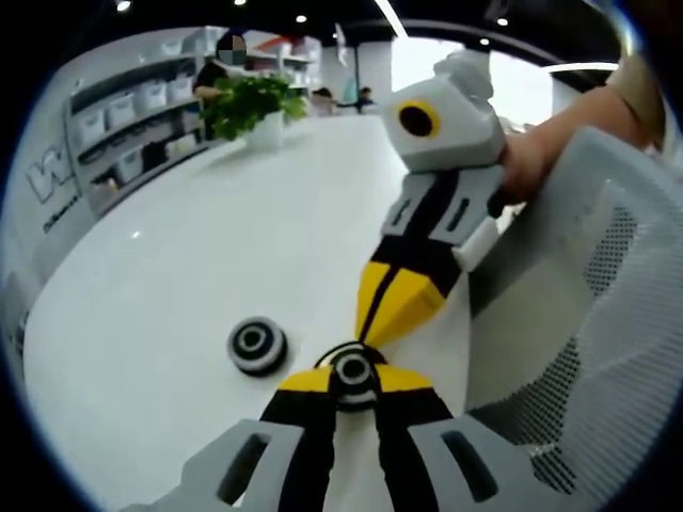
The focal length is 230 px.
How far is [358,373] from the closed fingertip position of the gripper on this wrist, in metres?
0.014

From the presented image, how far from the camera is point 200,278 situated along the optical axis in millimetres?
215

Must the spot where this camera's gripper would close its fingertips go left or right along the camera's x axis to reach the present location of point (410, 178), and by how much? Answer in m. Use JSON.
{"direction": "right", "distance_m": 0.044}

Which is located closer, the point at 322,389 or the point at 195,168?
the point at 322,389

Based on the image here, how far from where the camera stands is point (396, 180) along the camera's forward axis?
0.380 m

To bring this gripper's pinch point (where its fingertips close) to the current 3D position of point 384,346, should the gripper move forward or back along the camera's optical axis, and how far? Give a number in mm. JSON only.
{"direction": "forward", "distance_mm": 39}

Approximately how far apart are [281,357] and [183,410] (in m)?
0.097

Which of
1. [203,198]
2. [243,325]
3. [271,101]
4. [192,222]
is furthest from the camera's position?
[271,101]

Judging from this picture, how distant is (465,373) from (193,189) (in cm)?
64.3

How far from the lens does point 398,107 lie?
11.3cm

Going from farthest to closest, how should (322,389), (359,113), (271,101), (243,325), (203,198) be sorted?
1. (359,113)
2. (271,101)
3. (203,198)
4. (243,325)
5. (322,389)

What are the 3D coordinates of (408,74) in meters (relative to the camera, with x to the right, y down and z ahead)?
(1.197, -3.844, 3.342)

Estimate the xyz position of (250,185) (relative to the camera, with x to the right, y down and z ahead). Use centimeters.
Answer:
(-20.4, -15.8, 41.6)

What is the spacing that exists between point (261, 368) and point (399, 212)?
14.2cm

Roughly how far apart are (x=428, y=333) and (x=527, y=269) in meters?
0.109

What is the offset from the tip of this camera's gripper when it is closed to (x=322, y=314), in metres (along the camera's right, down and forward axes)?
(-0.025, -0.017, 0.063)

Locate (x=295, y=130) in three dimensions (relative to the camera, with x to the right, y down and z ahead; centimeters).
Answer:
(-27.4, -66.0, 98.0)

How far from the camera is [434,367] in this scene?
139mm

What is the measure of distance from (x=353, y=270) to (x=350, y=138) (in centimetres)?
65.7

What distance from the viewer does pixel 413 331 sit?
0.533 feet

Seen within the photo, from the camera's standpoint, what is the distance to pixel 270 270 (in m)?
0.220

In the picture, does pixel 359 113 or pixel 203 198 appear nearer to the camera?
pixel 203 198

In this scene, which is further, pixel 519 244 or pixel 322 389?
pixel 519 244

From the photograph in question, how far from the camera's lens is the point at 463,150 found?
11.3cm

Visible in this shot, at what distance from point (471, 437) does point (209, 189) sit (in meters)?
0.579

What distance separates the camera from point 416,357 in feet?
0.478

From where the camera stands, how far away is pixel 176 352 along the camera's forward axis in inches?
5.71
